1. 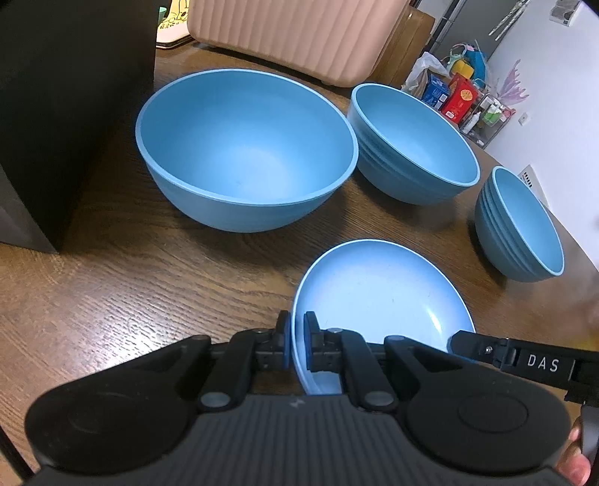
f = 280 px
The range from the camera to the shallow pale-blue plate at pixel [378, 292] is 194 millimetres.
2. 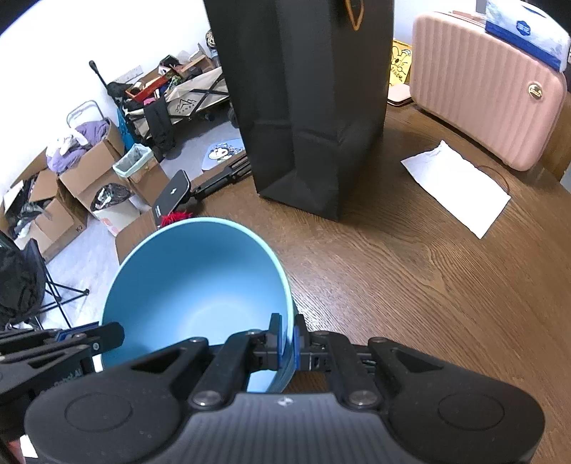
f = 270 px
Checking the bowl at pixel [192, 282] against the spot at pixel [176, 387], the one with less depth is the spot at pixel [176, 387].
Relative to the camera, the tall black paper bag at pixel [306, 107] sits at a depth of 227 millimetres.
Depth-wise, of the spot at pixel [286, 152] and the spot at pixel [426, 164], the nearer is the spot at pixel [286, 152].
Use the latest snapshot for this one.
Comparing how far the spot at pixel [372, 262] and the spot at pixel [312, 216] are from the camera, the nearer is the spot at pixel [372, 262].
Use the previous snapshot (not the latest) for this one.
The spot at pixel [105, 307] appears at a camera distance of 149 millimetres.
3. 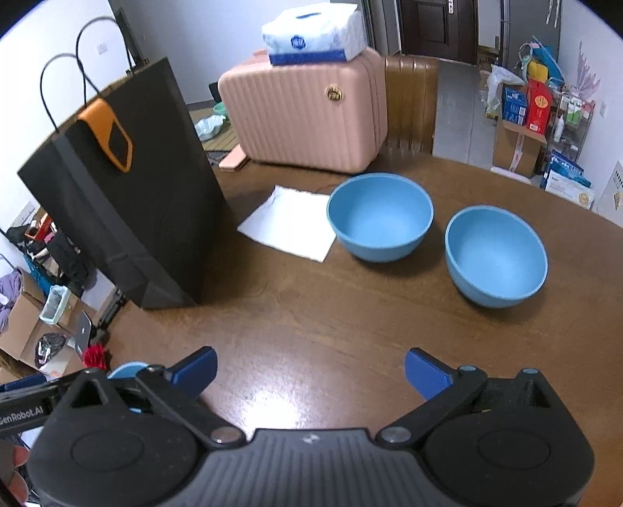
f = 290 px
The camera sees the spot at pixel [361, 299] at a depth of 394 millimetres.
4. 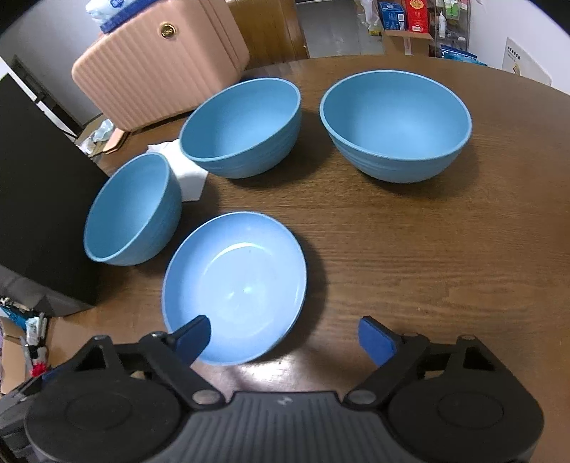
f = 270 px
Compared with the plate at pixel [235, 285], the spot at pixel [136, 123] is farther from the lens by 182 millimetres.
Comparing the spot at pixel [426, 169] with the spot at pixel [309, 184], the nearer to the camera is the spot at pixel [426, 169].
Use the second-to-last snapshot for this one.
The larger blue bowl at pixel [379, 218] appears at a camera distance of 447 millimetres.
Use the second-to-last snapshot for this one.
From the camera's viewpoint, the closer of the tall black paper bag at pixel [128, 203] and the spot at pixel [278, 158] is the tall black paper bag at pixel [128, 203].
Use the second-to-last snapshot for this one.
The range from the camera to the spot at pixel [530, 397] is 70 millimetres.
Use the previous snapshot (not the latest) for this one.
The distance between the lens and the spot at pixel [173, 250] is 377 millimetres.
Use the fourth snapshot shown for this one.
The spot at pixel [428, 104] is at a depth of 229 millimetres.
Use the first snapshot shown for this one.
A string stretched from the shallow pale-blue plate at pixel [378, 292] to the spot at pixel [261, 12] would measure 383 millimetres.
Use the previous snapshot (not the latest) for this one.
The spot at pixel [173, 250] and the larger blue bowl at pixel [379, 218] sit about 317 millimetres from each other.
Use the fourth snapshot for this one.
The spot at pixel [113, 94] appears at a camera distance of 354 millimetres.
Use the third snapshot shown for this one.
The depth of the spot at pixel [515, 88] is 1283 millimetres.
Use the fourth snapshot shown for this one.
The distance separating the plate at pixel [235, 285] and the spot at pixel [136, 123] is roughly 441 millimetres.
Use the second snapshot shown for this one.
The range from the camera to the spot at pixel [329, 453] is 39 millimetres.
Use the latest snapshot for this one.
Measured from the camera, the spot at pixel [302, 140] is 315 millimetres away.
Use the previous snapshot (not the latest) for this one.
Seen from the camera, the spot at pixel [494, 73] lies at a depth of 1306 millimetres.
